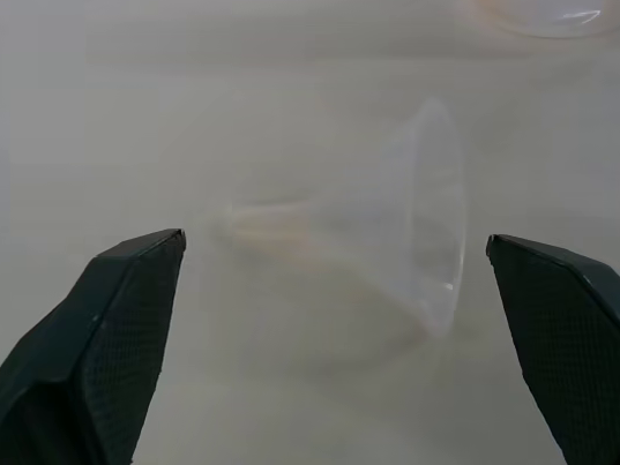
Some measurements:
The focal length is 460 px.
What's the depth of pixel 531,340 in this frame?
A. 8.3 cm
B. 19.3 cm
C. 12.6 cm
A
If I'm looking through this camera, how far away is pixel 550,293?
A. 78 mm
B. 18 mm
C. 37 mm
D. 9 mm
A
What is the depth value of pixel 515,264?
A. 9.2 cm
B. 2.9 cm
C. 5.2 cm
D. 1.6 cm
A
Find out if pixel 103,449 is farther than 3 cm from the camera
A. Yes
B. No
A
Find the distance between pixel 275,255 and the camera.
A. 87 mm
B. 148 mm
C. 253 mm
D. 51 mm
B
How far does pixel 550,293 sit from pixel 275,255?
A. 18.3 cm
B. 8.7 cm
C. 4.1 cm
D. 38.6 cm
B
